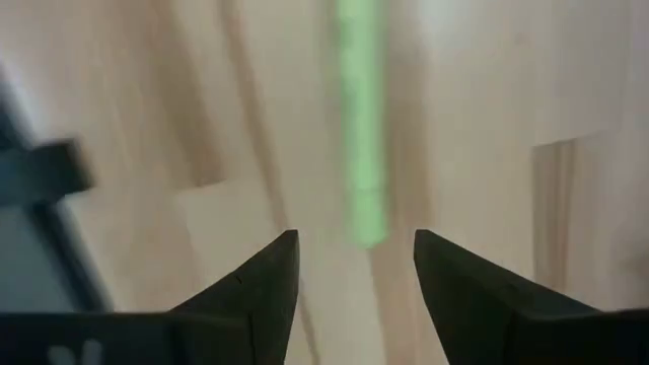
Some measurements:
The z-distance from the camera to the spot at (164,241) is 7in.
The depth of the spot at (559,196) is 7in.
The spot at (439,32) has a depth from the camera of 6in.
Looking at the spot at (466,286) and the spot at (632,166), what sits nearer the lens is the spot at (466,286).
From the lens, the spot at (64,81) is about 6in away.
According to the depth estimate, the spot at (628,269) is 7in from the camera.
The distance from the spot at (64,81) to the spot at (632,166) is 11in.
